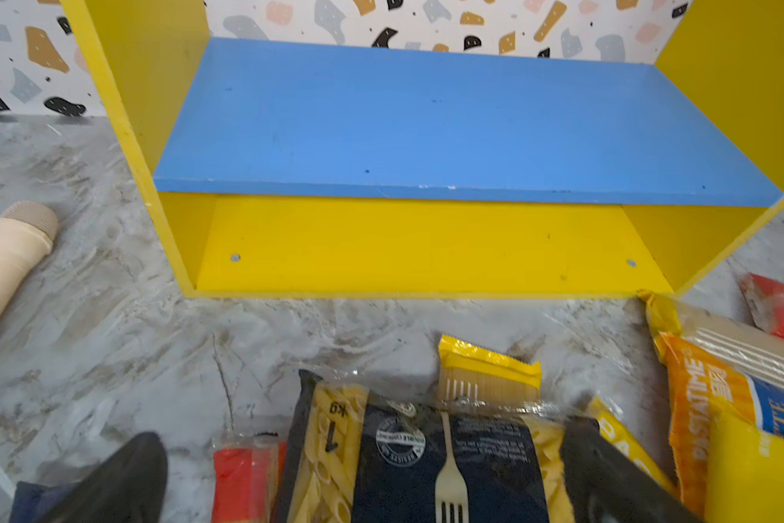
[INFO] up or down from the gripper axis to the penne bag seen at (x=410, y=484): down
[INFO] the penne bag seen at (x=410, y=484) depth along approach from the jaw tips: 0.082 metres
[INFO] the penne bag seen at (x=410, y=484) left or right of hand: right
